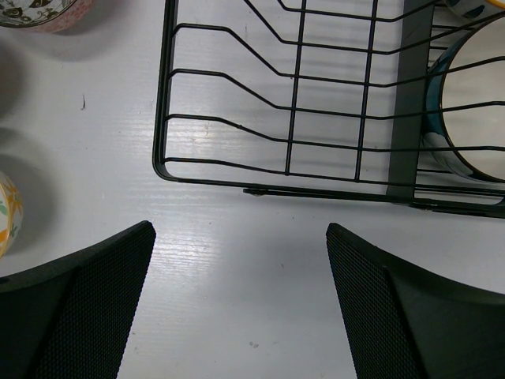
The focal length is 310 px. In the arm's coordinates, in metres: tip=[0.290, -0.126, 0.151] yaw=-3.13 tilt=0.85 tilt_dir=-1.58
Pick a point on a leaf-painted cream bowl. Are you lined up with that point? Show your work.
Leaf-painted cream bowl: at (13, 209)
Going straight down, the gripper lands at: (242, 205)
Gap right in the image: about -0.186 m
Gap up in the image: about -0.002 m
Image right, in the arm's axes = (cos(yaw), sin(yaw)) = (cos(-3.13), sin(-3.13)) = (-1.000, -0.012)
Image up, in the arm's axes = (-sin(yaw), cos(yaw)) = (0.012, -1.000)
Move = gap right * image right + gap up * image up = -0.186 * (-1.000, -0.012) + (-0.002) * (0.012, -1.000) = (0.186, 0.004) m
Goal = tip + move = (0.290, -0.126) + (0.186, 0.004) = (0.476, -0.122) m
Length of the move = sqrt(0.186^2 + 0.004^2) = 0.186 m
Lined up (within 0.02 m)? 0.186 >= 0.02, so no
